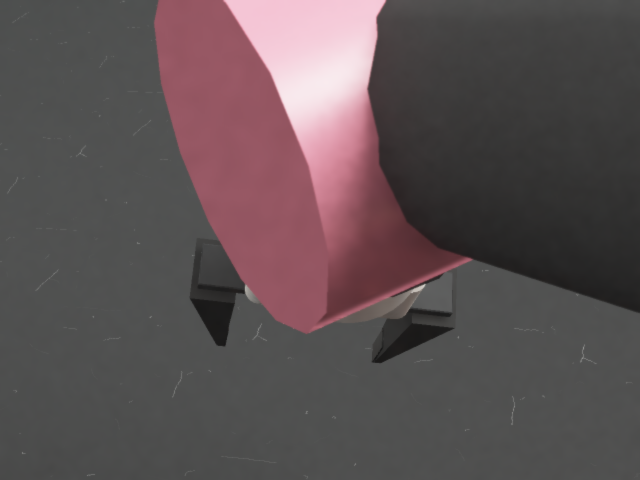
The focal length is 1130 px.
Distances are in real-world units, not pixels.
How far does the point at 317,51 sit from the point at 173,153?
733mm

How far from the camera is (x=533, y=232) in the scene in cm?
23.9

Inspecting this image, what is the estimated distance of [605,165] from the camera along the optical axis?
208mm

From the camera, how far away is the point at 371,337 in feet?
2.563

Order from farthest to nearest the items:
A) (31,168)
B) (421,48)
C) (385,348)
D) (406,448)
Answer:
(31,168), (406,448), (385,348), (421,48)

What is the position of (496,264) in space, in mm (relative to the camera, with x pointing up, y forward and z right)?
(-6, 283, 44)

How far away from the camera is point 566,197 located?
22.0cm

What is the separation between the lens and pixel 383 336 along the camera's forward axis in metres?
0.568

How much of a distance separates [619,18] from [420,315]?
0.302 m

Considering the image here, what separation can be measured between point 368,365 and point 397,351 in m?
0.203

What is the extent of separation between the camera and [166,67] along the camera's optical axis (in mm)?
352

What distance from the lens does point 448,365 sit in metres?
0.751

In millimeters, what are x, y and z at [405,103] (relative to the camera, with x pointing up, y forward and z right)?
(32, 267, 20)

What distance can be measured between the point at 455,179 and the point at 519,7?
0.040m

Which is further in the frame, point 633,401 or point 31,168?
point 31,168

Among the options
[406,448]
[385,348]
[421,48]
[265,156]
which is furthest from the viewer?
[406,448]

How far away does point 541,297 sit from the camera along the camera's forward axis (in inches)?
31.37

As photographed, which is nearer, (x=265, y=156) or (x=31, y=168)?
(x=265, y=156)

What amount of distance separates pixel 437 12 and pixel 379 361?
0.341m

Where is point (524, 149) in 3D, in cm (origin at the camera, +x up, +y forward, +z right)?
(1.8, 22.9, 4.1)

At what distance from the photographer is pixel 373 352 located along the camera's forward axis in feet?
1.931
